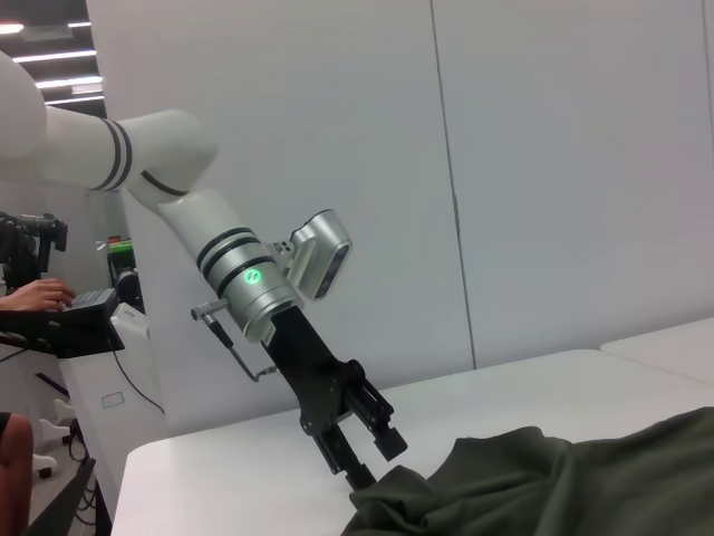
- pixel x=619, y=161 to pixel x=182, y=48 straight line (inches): 23.2
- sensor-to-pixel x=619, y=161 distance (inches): 36.8
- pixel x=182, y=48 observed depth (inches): 30.5
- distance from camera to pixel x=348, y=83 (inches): 32.6
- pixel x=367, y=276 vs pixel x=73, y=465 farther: pixel x=73, y=465
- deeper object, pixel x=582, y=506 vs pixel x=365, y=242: pixel x=365, y=242
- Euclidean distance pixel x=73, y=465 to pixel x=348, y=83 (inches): 105.5
